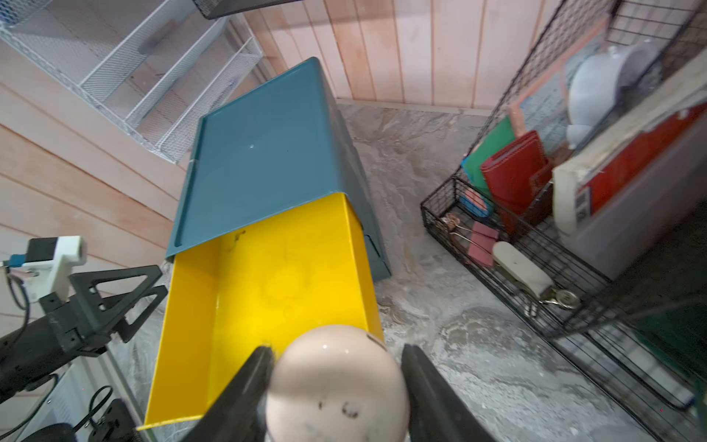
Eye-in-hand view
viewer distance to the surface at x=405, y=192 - 43.9 cm
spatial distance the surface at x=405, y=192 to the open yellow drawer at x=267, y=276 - 27.8 cm
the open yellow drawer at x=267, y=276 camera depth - 27.1 cm
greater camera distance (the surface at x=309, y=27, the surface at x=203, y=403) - the surface at x=309, y=27
